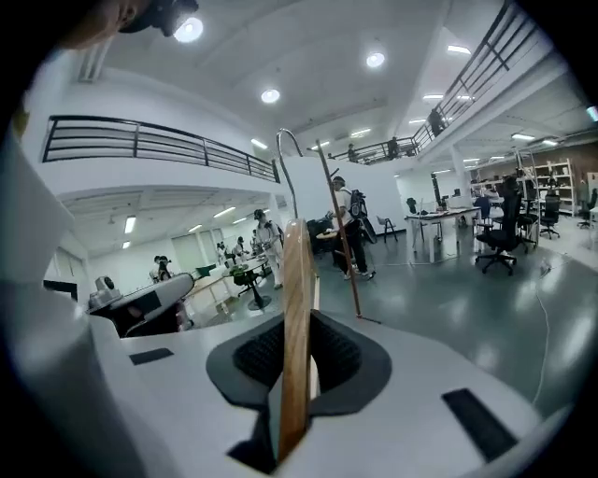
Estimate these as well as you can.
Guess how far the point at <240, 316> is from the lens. 2208 mm
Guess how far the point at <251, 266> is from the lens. 2249 mm
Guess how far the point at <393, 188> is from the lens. 4688 mm
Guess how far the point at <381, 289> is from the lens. 1948 mm
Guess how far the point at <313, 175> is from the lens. 5308 mm
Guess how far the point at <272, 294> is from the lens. 2784 mm
